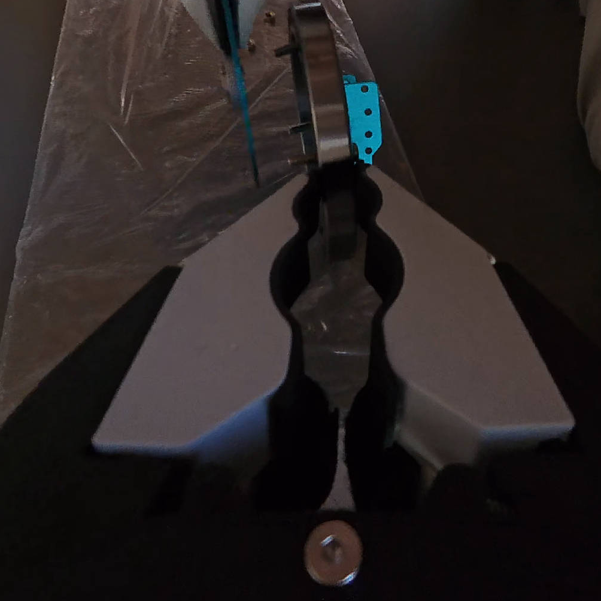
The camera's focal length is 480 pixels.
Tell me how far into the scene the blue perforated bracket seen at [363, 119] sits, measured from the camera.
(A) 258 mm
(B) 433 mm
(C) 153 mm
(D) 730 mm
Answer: (C)
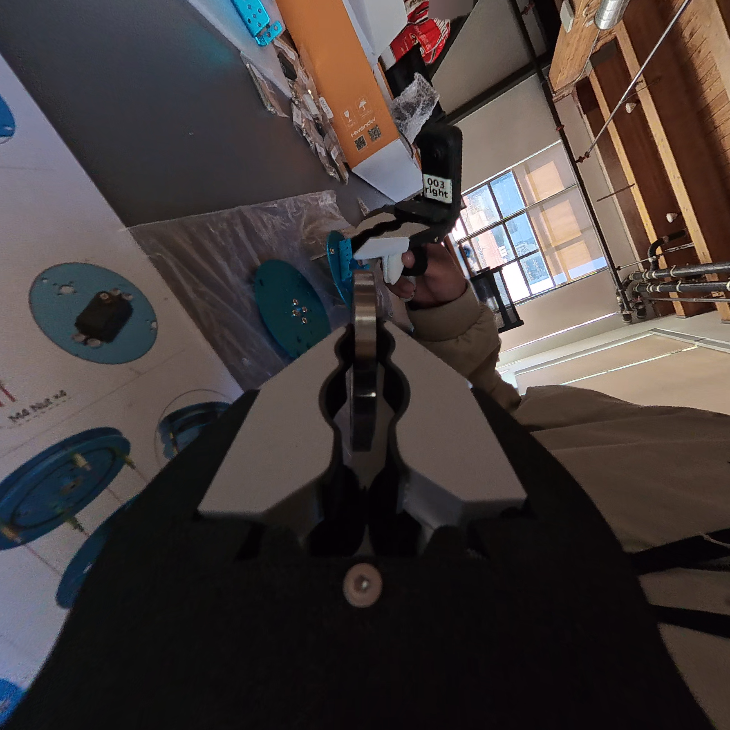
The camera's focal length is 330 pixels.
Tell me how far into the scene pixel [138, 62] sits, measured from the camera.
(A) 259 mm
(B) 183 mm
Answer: (B)
